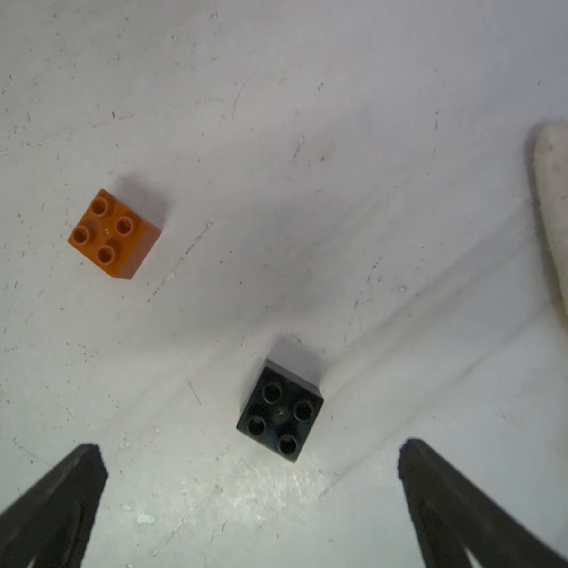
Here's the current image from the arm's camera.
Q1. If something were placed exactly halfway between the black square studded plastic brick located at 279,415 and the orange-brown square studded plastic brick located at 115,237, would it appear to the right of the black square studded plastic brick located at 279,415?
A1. No

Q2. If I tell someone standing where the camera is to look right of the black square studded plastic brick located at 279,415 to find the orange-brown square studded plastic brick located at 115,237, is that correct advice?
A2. No

